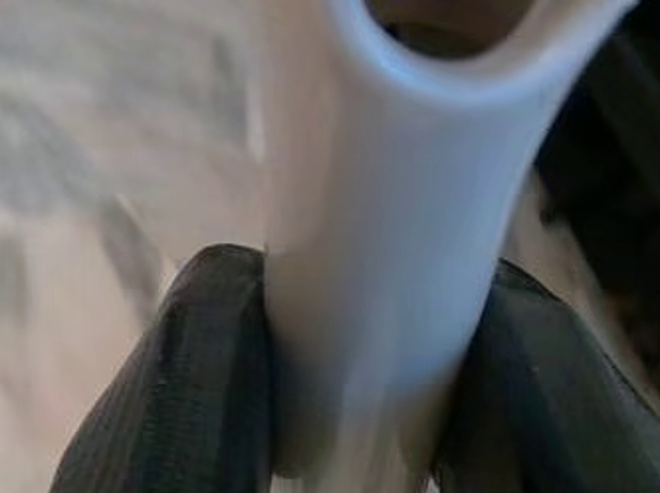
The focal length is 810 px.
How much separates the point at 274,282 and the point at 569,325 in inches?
1.10

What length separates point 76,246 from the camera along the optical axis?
104.4cm

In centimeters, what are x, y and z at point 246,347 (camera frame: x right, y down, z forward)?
(-0.7, 0.9, 7.1)

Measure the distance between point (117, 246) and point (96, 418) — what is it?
3.440 feet

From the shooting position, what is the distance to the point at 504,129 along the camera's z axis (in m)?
0.061

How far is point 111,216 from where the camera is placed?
1.104 m

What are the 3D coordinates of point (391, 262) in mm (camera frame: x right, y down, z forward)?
(5, 1, 66)

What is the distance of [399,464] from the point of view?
3.44 inches

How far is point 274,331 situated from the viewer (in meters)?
0.077

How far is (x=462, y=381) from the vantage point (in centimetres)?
8.2

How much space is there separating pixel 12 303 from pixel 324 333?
955 mm

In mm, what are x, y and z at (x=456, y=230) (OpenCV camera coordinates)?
(10, -1, 65)

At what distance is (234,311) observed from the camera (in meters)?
0.074

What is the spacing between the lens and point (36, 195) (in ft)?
3.457

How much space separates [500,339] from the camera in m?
0.075
